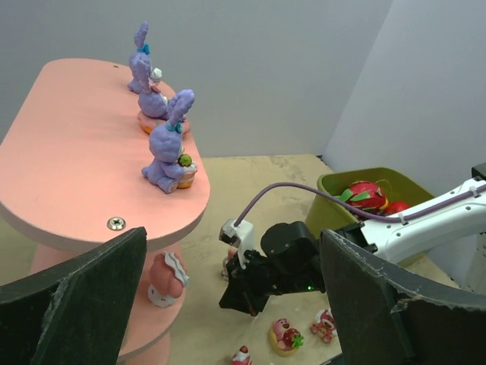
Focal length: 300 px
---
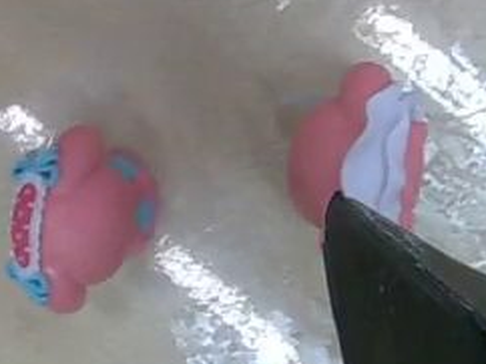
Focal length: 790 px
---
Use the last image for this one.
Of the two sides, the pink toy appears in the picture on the left.
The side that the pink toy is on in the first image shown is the left.
